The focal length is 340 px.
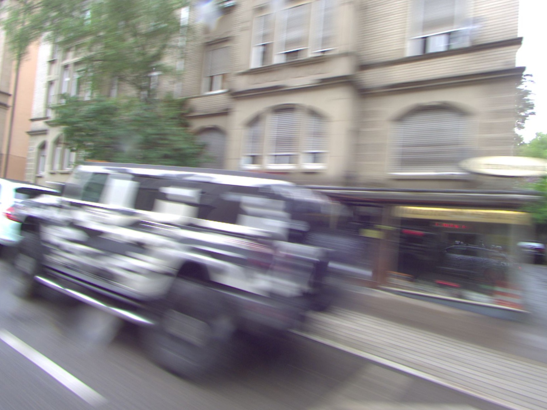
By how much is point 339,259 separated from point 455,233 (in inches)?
260

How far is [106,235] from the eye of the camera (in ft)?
12.9

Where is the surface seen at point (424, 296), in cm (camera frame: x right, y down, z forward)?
(351, 205, 761)

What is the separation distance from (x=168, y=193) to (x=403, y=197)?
5550mm

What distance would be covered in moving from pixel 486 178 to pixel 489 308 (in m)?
3.25

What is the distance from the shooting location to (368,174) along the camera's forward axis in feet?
33.1

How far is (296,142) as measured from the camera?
34.5 feet

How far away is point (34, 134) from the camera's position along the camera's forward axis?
21474 mm

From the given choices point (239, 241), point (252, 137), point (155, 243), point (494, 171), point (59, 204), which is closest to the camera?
point (239, 241)

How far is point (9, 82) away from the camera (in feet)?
81.9

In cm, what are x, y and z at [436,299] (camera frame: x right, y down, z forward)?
(373, 207, 747)

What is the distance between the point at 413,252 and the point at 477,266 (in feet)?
5.09

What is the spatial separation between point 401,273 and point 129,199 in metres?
7.44

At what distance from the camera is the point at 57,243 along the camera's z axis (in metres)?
4.43

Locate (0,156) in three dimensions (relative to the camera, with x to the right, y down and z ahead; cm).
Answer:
(-1895, -324, 2459)

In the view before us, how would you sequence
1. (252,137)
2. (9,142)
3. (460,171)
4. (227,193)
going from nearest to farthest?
1. (227,193)
2. (460,171)
3. (252,137)
4. (9,142)

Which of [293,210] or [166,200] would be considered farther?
[166,200]

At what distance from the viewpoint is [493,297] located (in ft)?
22.7

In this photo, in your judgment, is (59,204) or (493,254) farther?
(493,254)

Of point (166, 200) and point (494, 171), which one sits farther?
point (494, 171)

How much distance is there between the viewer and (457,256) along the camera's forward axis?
8.25m

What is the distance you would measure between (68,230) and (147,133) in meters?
5.39

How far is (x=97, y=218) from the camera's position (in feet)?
13.5
